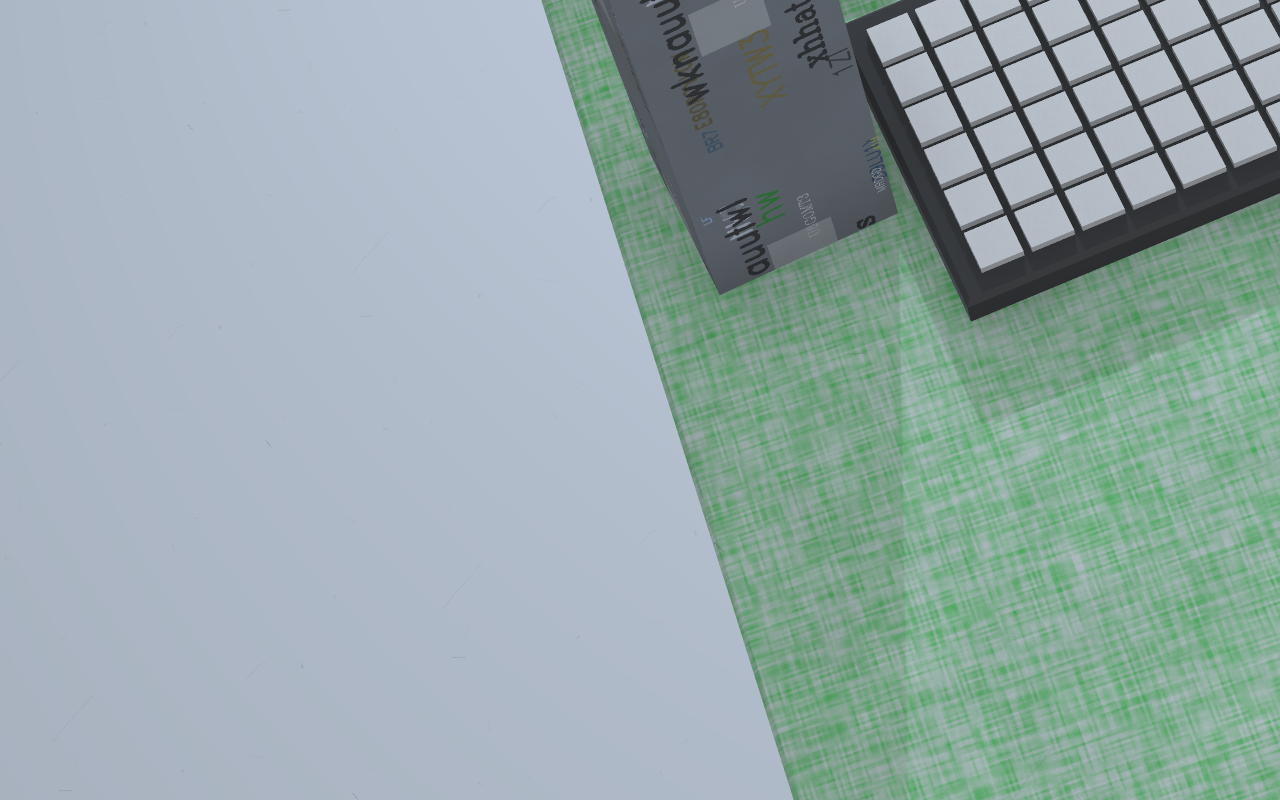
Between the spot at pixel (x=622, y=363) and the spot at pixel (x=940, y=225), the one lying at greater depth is the spot at pixel (x=622, y=363).
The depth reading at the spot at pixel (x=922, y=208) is 1.29 meters.
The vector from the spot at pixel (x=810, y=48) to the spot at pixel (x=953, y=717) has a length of 0.23 meters.
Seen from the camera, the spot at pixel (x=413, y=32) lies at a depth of 2.14 meters.
